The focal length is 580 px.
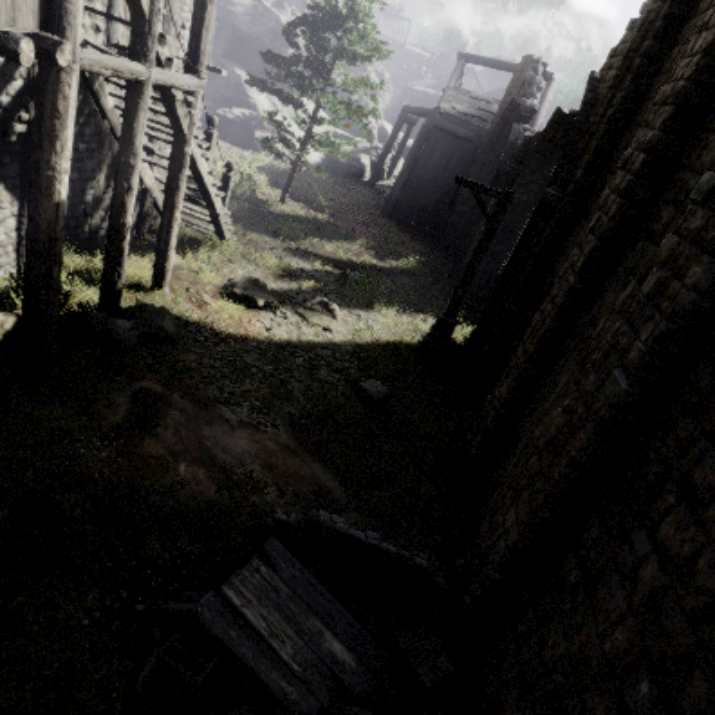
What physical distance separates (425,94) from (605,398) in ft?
184

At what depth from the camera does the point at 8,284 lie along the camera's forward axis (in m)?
11.7

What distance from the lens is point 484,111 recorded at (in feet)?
99.8

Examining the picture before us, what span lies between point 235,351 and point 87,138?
572cm

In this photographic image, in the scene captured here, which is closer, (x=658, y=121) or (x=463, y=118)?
(x=658, y=121)

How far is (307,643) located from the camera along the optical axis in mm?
6526

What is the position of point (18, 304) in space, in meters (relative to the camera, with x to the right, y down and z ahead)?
(-6.54, -1.01, 10.68)

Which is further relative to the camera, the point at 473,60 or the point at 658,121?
the point at 473,60

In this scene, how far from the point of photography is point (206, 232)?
1889 cm

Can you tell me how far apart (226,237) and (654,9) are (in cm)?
1166

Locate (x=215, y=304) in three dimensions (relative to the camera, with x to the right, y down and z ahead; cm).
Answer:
(-365, -130, 1457)

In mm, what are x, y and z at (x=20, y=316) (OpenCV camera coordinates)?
(-6302, -745, 10325)

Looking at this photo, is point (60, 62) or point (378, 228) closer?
point (60, 62)

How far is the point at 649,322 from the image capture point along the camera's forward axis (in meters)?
6.45

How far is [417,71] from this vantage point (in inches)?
2854

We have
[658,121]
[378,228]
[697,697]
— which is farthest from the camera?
[378,228]

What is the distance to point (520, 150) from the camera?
22.0 metres

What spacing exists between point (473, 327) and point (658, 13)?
342 inches

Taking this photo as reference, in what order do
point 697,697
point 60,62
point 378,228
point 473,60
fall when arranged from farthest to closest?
point 473,60 > point 378,228 > point 60,62 > point 697,697

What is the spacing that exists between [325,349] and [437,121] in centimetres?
1909

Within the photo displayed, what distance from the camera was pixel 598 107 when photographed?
48.5 ft

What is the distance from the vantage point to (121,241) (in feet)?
37.3

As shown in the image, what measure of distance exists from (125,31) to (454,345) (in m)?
12.0
